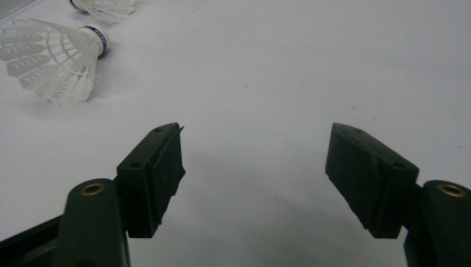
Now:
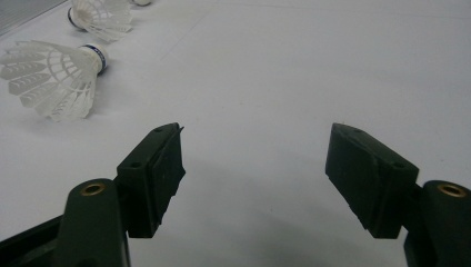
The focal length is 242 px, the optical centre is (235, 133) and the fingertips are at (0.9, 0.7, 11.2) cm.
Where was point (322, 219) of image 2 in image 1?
[324, 214]
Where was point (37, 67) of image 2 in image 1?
[36, 48]
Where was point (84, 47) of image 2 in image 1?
[85, 28]
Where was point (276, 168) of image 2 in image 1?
[278, 161]
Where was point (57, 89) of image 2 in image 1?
[57, 72]
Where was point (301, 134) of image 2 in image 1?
[305, 124]
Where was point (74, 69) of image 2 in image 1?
[75, 51]
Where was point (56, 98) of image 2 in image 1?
[56, 81]
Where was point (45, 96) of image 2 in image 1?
[45, 79]
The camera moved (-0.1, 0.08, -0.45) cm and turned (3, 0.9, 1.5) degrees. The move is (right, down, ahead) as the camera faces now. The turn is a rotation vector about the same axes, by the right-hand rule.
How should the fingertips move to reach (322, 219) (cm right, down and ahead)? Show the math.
In image 1: (324, 214)
Lens distortion: small
Corrected for the turn = (324, 214) rotated by (-3, -0.9, -1.5) degrees = (324, 225)
Disparity in y = 225 - 219 = 6 px, too small to triangulate
Depth: about 12.4 cm
Right of the camera = (x - centre x) * depth / focal length = (322 - 235) * 12.4 / 242 = 4.5 cm
Down from the camera = (y - centre y) * depth / focal length = (219 - 133) * 12.4 / 242 = 4.4 cm
Offset = (right, down, depth) - fingertips = (4.5, 4.4, 12.4) - (0.9, 0.7, 11.2) = (3.6, 3.7, 1.2) cm
Between the fingers? no
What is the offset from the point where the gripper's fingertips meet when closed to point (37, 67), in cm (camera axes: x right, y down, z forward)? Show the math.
In image 1: (36, 48)
Lens distortion: small
Corrected for the turn = (36, 48) rotated by (-3, -0.9, -1.5) degrees = (31, 66)
Disparity in x = 31 - 37 = -6 px, too small to triangulate
Depth: about 18.7 cm
Right of the camera: about -15.5 cm
Down from the camera: about -5.1 cm
Offset = (right, down, depth) - fingertips = (-15.5, -5.1, 18.7) - (0.9, 0.7, 11.2) = (-16.4, -5.8, 7.5) cm
Between the fingers? no
